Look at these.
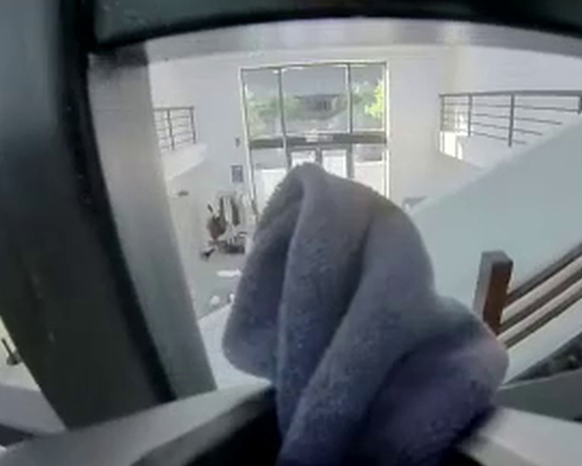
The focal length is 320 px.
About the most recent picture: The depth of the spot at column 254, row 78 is 6.3m.
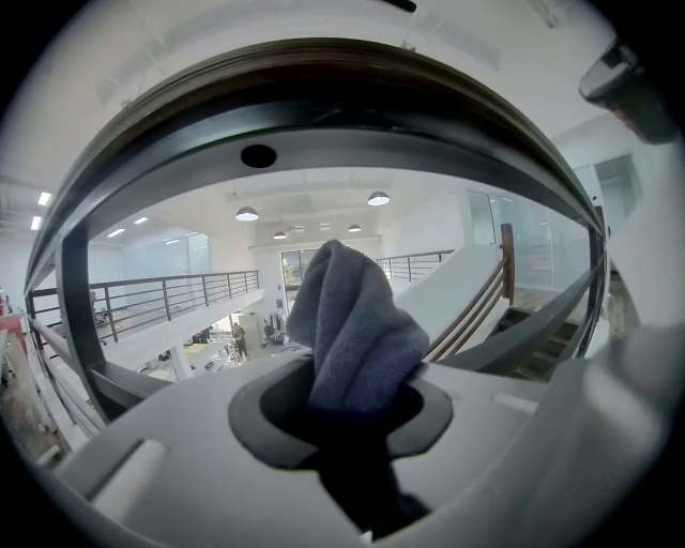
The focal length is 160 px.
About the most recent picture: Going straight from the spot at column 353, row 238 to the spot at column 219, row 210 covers 4.8m.
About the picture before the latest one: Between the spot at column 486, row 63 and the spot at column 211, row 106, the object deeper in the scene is the spot at column 211, row 106.
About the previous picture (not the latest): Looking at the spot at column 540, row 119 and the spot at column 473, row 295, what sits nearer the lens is the spot at column 473, row 295.
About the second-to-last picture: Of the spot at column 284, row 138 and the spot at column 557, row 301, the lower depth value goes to the spot at column 557, row 301.
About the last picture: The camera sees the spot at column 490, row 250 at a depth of 1.6m.
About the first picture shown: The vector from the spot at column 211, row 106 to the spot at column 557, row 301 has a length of 6.5m.
